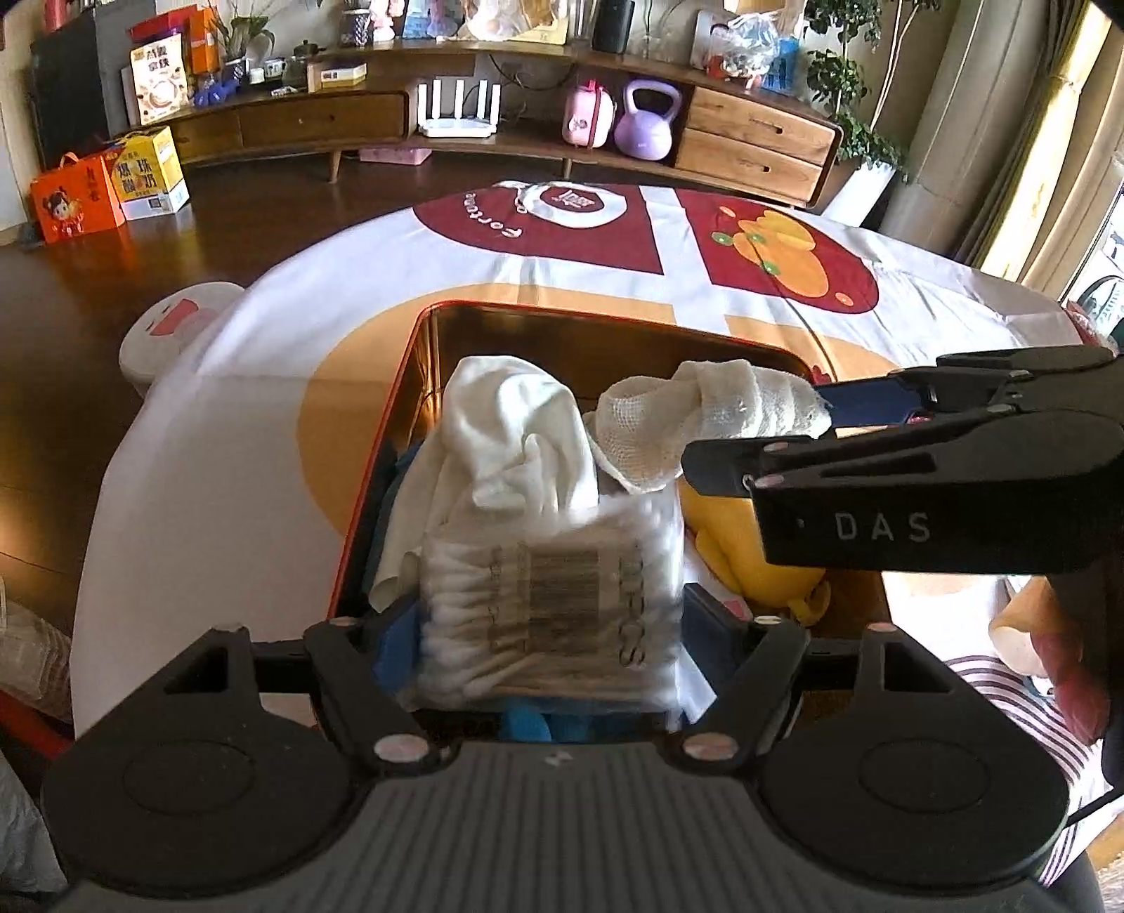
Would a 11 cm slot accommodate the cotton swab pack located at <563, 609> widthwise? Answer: yes
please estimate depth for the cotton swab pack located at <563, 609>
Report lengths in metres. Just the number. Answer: 0.132
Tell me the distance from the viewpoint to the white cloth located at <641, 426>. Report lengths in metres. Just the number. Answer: 0.167
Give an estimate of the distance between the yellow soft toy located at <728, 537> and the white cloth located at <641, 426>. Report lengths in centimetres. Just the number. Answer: 6.3
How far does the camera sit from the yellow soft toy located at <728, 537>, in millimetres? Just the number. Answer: 195
